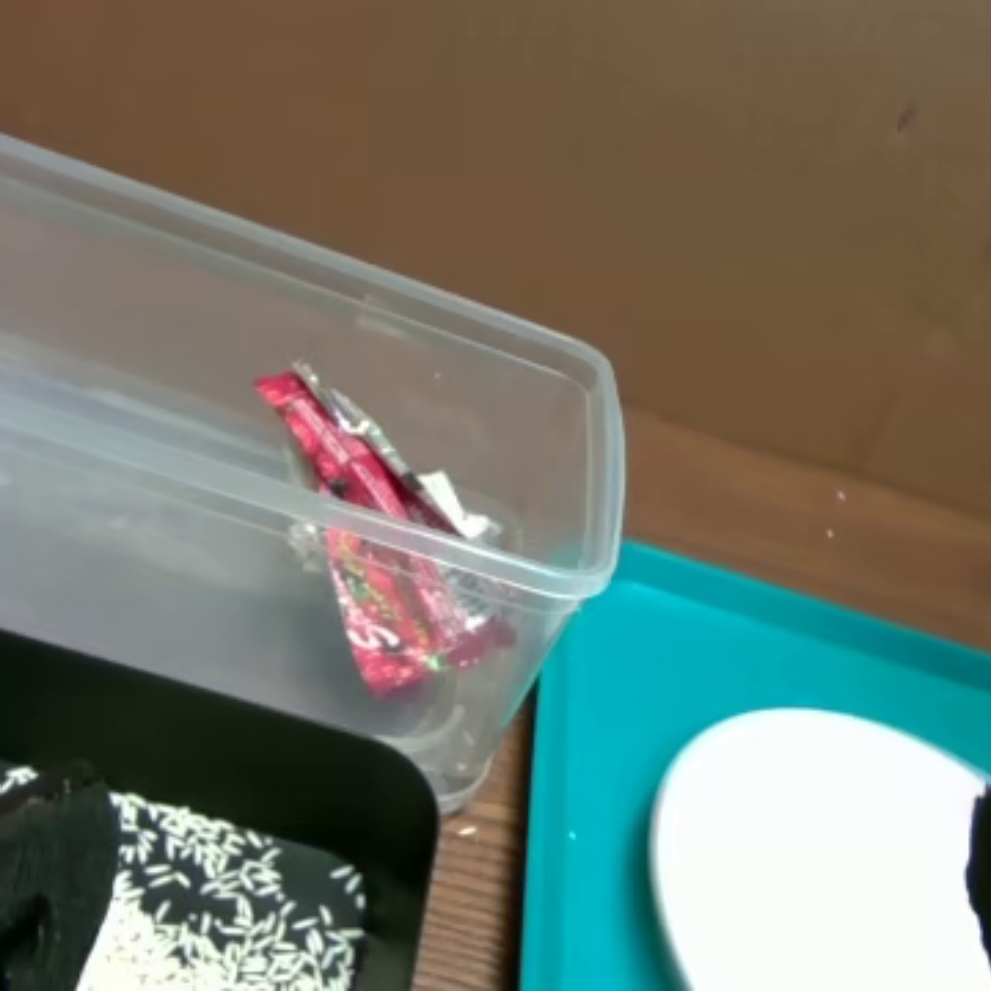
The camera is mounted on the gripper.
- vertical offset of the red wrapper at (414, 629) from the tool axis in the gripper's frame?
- 2.8 inches down
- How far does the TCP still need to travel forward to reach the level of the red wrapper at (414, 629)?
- 5.5 inches
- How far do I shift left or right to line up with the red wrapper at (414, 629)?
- 1.5 inches left
